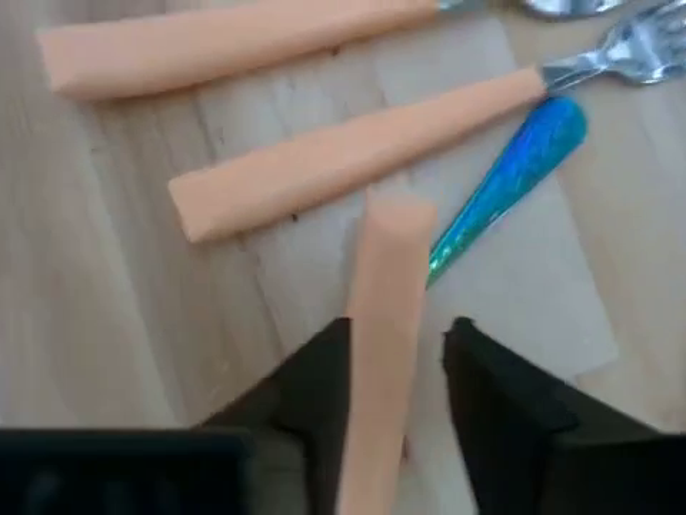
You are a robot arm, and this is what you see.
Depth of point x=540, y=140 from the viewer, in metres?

around 0.14 m

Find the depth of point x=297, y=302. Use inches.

around 5 in

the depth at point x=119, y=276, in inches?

around 5 in

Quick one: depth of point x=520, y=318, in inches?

around 5 in

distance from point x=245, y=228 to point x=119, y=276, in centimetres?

around 4 cm

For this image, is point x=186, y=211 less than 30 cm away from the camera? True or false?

true

